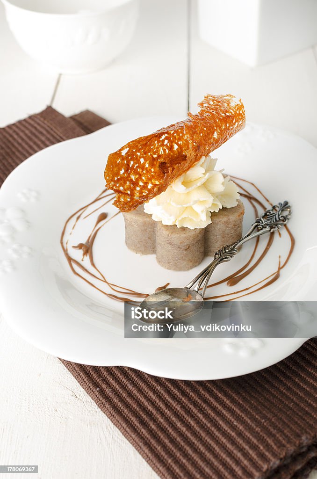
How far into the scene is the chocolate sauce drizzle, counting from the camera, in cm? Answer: 49.3 cm
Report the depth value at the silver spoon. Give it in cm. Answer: 50.1 cm
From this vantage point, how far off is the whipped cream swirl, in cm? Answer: 48.7 cm
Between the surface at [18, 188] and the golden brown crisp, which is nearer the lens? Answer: The golden brown crisp
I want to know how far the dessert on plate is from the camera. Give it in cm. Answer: 48.7 cm
